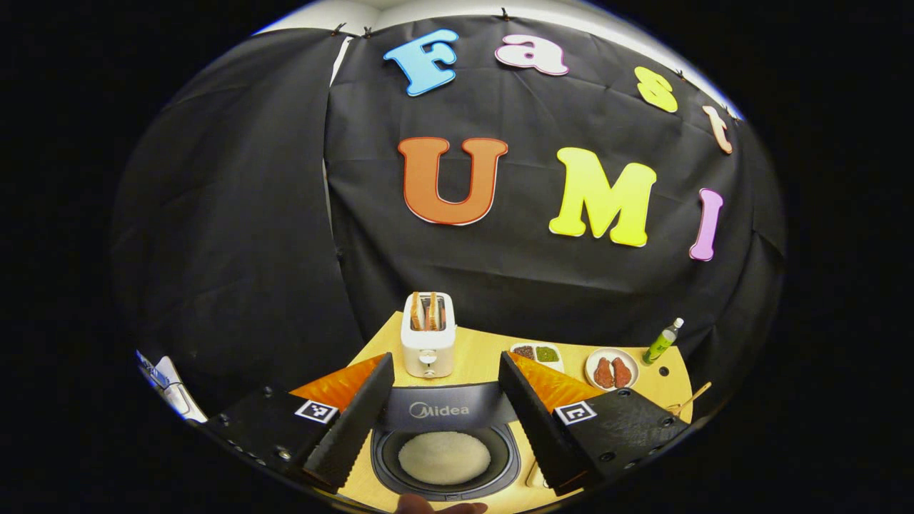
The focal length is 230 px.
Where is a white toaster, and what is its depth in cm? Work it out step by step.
Position in the image: (428, 335)
Edge pixels: (400, 335), (455, 335)
Size in the image = 455 - 400 = 55 px
Actual size ~ 11.0 cm
Distance from the camera = focal length * actual size / size in the image = 230 * 11.0 / 55 = 46.0 cm
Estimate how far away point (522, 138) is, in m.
0.525
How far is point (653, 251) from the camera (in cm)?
51.2
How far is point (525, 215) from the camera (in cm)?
61.4
